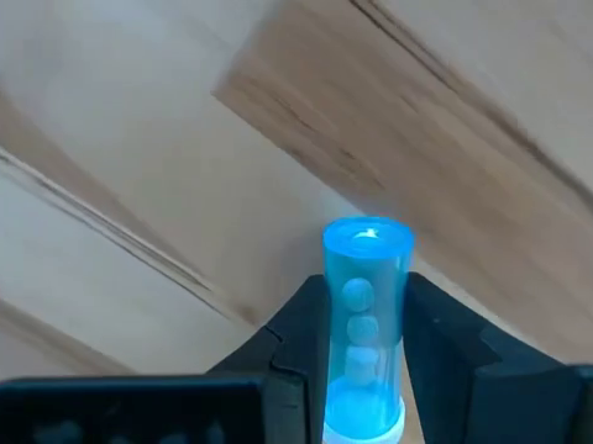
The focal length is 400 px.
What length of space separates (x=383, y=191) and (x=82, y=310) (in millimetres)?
97

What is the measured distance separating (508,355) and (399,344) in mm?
42

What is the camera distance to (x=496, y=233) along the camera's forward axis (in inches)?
4.32

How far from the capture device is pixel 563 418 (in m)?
0.039

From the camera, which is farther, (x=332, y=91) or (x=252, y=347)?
(x=332, y=91)

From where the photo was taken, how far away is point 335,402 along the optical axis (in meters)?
0.103

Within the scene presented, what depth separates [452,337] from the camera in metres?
0.068

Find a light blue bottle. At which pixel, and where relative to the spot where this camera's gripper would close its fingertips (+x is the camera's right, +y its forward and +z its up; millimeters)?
(363,326), offset (-3, -12, -7)

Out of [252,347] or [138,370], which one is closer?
[252,347]

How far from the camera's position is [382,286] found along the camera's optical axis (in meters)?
0.094

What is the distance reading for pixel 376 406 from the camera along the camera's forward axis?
10.2 cm

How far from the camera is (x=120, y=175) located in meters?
0.108

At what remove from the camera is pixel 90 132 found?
10.3 cm

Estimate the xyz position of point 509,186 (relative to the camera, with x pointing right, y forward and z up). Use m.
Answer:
(0.058, 0.104, 0.010)

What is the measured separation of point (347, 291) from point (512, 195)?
0.054 meters

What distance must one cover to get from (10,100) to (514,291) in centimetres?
14.6

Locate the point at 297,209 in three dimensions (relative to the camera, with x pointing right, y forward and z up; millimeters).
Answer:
(0, 110, 4)

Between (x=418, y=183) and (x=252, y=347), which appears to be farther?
(x=418, y=183)
